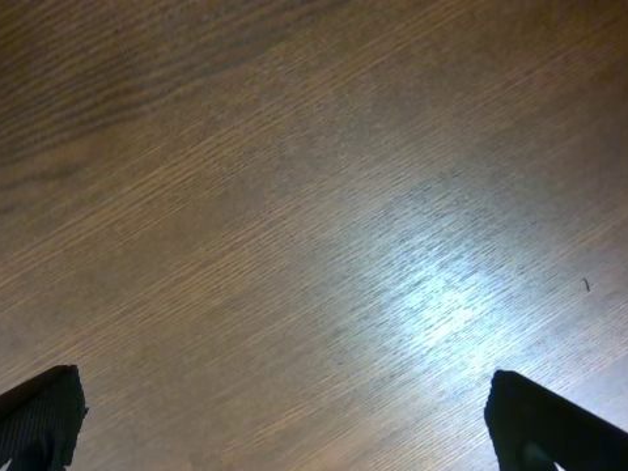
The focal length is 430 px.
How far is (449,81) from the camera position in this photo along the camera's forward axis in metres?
0.23

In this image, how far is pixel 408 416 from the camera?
10.96 inches

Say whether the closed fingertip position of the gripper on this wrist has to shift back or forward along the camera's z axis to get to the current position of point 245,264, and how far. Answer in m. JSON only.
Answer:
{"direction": "forward", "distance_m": 0.134}

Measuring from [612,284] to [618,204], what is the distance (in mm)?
53

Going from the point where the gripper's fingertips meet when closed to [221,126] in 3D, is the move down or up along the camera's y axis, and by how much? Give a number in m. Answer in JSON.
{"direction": "up", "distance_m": 0.089}

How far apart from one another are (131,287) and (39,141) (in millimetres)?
84

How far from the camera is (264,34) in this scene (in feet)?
0.66

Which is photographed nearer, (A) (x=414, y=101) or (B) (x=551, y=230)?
(A) (x=414, y=101)

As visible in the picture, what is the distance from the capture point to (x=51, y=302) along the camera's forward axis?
211mm

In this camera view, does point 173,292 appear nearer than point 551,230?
Yes

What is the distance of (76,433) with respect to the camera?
0.09m

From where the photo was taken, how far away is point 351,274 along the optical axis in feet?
0.80

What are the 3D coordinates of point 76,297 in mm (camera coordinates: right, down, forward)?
(-125, 33, 214)

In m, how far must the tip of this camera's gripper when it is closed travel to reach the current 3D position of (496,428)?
0.05

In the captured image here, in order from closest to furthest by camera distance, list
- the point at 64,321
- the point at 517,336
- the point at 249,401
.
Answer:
the point at 64,321 → the point at 249,401 → the point at 517,336

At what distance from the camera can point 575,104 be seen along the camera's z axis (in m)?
0.25

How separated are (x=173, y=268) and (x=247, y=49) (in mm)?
117

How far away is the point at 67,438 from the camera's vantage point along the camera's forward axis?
0.09 meters

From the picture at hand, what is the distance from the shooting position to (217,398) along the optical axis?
0.25 metres

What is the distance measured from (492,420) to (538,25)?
217mm

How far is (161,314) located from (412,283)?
14.4 centimetres

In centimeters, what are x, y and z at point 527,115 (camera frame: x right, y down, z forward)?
(11.7, -6.6, 24.2)

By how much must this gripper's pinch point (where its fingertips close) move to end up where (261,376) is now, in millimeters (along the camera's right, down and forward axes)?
(-24, 48, 154)

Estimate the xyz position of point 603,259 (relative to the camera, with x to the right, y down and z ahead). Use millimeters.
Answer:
(181, 15, 278)

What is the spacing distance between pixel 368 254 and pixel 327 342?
57mm

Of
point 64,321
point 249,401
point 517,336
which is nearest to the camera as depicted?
point 64,321

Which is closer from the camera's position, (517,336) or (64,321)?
(64,321)
